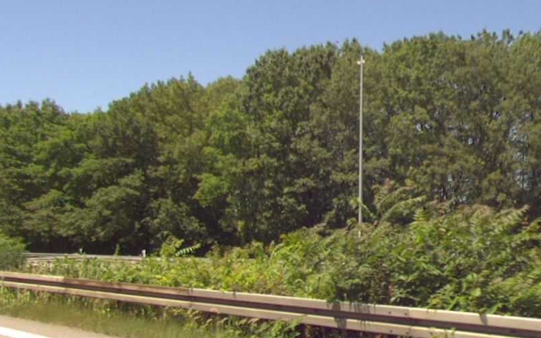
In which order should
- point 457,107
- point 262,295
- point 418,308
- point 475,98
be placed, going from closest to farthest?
point 418,308
point 262,295
point 457,107
point 475,98

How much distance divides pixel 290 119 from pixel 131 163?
18717 millimetres

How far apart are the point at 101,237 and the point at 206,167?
13.8 m

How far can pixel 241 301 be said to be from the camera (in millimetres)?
8874

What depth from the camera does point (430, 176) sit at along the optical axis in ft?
202

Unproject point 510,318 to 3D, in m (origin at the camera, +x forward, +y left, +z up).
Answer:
(5.78, -2.17, -1.31)

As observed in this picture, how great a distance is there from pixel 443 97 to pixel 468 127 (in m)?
8.41

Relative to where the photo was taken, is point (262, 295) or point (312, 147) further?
point (312, 147)

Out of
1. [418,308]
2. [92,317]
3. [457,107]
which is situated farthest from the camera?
[457,107]

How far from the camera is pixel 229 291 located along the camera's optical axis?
364 inches

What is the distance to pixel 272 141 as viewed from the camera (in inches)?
2509

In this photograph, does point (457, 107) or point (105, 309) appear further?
point (457, 107)

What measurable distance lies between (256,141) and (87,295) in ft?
173

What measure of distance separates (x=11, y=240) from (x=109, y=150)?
60.6 m

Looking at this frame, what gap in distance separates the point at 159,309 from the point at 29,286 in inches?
157

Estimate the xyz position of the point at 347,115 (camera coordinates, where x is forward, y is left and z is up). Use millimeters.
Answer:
(58992, -6832, 4529)

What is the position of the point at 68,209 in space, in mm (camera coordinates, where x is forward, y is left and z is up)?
(80964, 22298, -4570)

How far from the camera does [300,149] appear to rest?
61725mm

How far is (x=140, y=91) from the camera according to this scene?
77.2 m

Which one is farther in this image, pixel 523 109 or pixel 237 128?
pixel 237 128

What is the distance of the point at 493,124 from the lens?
181 ft

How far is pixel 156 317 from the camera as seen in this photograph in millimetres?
11440

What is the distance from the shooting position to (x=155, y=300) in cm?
1051
